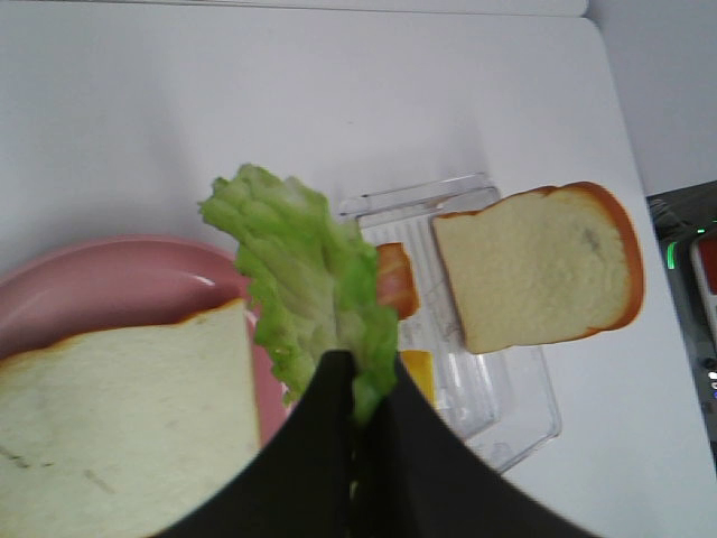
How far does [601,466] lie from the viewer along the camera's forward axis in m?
0.496

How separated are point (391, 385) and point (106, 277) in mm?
233

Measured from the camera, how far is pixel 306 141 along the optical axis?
1.254 ft

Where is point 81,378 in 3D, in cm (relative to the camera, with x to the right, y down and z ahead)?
(-12.9, 6.3, 26.1)

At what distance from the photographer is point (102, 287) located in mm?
288

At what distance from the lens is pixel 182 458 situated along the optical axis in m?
0.278

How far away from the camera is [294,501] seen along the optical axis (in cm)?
6.6

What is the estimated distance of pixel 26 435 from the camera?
0.813 feet

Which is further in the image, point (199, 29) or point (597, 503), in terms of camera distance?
point (597, 503)

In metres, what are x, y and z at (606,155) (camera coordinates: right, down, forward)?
(0.259, -0.092, 0.576)

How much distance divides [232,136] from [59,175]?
0.334 feet

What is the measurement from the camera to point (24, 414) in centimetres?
24.9

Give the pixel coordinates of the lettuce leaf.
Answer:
(304, 281)

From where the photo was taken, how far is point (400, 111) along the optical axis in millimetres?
434

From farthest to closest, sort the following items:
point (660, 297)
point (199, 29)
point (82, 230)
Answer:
point (660, 297) > point (199, 29) > point (82, 230)

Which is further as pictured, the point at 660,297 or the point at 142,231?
the point at 660,297

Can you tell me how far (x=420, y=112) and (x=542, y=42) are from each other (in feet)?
0.629

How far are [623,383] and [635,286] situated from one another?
0.244m
